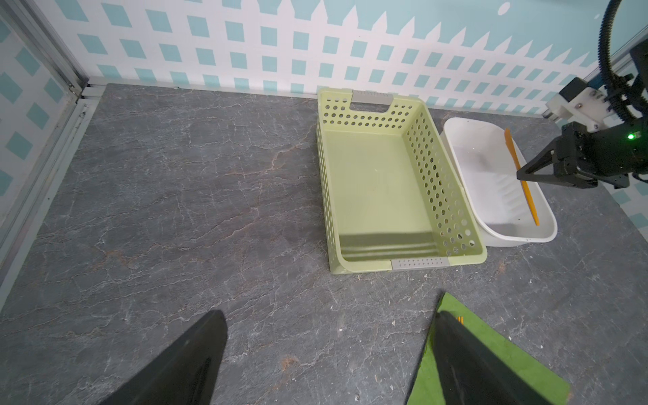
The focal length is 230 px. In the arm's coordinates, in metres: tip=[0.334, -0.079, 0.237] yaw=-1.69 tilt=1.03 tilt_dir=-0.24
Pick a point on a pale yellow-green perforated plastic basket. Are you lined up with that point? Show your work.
Pale yellow-green perforated plastic basket: at (399, 218)
Where the gripper would land if it went straight down: (291, 339)
Offset right in the image ≈ 0.175 m
Offset up in the image ≈ 0.168 m
Image right, in the arm's axes = (cos(yaw), sin(yaw)) = (cos(-1.69), sin(-1.69)) = (-0.119, -0.993)
Image up, in the arm's axes = (-sin(yaw), cos(yaw)) = (0.993, -0.119)
Move = offset right * image right + offset up * image up = 0.175 * (-0.119, -0.993) + 0.168 * (0.993, -0.119) = (0.146, -0.194) m
Target = tip + move = (0.334, -0.079) + (0.146, -0.194) = (0.480, -0.273) m
Length of the move = sqrt(0.146^2 + (-0.194)^2) = 0.243 m
Lined up (within 0.02 m)? 0.243 >= 0.02, so no
